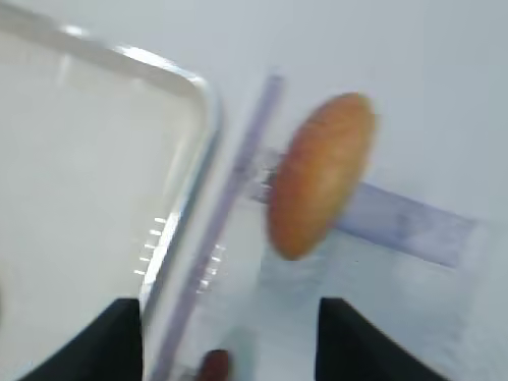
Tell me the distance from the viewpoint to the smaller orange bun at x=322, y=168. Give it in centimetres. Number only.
22.9
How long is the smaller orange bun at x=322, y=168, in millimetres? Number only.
87
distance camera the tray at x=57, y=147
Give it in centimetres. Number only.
31.4
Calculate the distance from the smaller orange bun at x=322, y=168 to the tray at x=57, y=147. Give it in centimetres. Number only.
17.5
